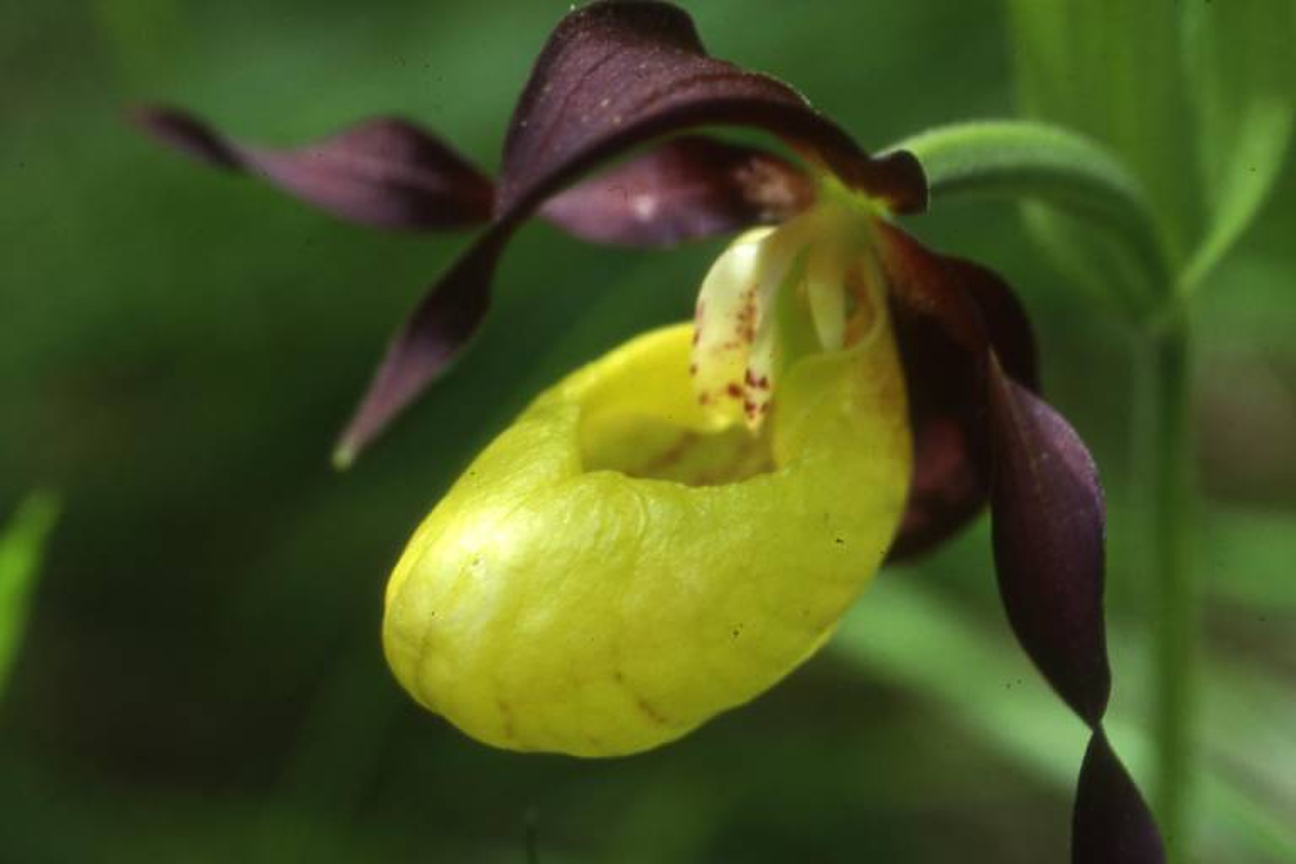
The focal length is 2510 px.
narrower than 50 millimeters, the yellow slipper-shaped pouch?

yep

What's the green flower stem at (1170, 569)'s width?

3 millimeters or so.

How wide do my fingers need to spread to hold the dark purple petal at (1048, 544)?

I'd put it at 6 millimeters.

How far is the green flower stem at (1170, 569) from the dark purple petal at (1048, 544)?

29 millimeters

